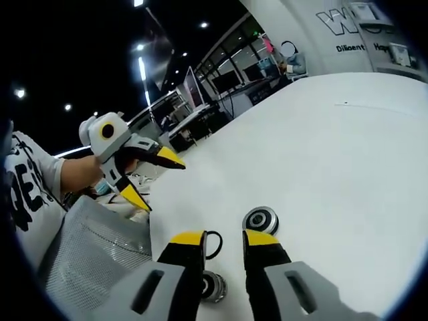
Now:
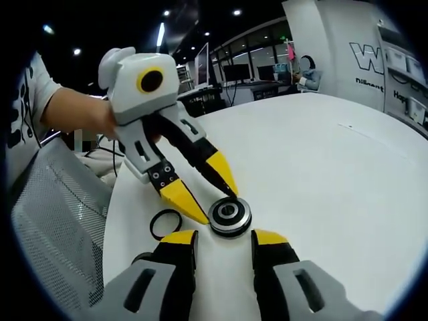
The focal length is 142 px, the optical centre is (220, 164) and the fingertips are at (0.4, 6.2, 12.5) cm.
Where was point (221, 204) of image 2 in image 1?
[251, 215]
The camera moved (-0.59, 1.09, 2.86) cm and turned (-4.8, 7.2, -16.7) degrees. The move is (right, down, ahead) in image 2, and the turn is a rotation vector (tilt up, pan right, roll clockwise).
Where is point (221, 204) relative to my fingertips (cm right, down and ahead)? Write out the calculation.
In image 1: (251, 215)
Lens distortion: small
With the camera's turn undone = (251, 215) rotated by (4.8, -7.2, 16.7) degrees = (219, 205)
Disparity in x = 219 - 221 = -2 px, too small to triangulate
Depth by eye: about 13.5 cm
Right of the camera = (x - centre x) * depth / focal length = (221 - 220) * 13.5 / 142 = 0.1 cm
Down from the camera = (y - centre y) * depth / focal length = (204 - 164) * 13.5 / 142 = 3.8 cm
From the fingertips = (right, down, depth) - fingertips = (0.1, 3.8, 13.5) - (0.4, 6.2, 12.5) = (-0.3, -2.4, 1.0) cm
Between the fingers? no
